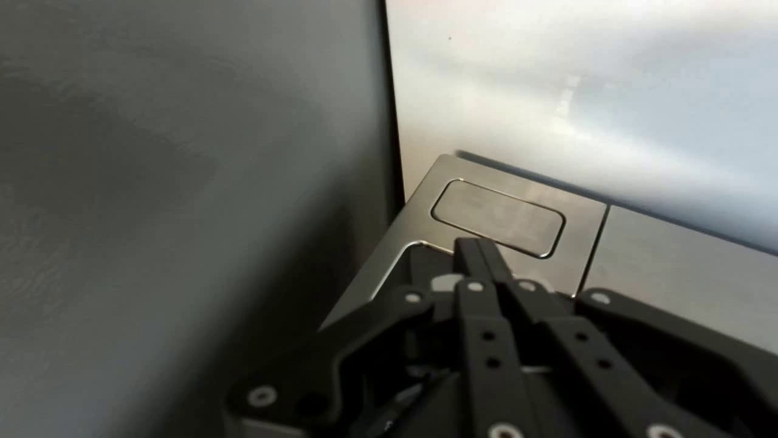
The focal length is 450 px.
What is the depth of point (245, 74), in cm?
19.0
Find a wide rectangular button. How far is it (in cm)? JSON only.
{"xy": [498, 218], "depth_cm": 23.3}
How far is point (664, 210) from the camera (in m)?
0.232
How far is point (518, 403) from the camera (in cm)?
7.5
